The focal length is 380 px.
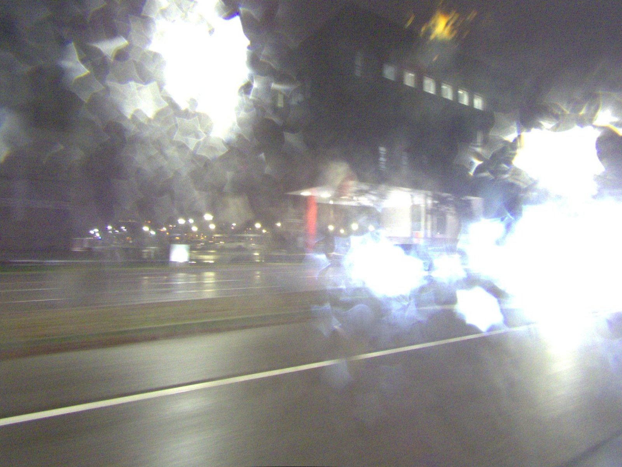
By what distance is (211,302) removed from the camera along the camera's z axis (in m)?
6.99

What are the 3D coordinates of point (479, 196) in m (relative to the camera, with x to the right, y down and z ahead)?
(21.19, -4.52, 49.38)

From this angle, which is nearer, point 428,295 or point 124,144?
point 428,295

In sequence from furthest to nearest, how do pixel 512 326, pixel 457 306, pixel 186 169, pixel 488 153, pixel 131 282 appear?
pixel 488 153
pixel 186 169
pixel 131 282
pixel 457 306
pixel 512 326

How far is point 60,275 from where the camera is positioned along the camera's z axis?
1648 centimetres

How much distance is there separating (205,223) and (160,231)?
392cm

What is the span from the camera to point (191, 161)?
22.8m

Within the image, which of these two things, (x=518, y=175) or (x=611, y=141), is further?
(x=518, y=175)

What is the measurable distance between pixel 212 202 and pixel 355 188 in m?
10.1

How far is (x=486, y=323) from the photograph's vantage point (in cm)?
702

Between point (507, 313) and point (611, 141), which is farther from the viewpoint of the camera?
point (611, 141)

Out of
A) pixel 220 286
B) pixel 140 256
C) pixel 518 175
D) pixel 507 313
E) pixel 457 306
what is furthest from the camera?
pixel 518 175

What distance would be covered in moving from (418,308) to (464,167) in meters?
29.9

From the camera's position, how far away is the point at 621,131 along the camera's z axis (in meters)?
19.3

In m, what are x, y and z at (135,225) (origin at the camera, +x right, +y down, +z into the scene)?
(-11.96, -0.52, 25.62)

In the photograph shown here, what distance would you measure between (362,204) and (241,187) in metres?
11.7

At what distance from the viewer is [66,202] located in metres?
38.6

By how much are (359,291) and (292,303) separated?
6.62 ft

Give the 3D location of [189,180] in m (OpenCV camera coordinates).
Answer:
(-7.40, -3.06, 22.92)

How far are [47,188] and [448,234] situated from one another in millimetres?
48129

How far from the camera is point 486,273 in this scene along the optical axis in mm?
13522

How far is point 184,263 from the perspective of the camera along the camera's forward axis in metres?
20.2

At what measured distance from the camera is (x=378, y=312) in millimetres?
7723
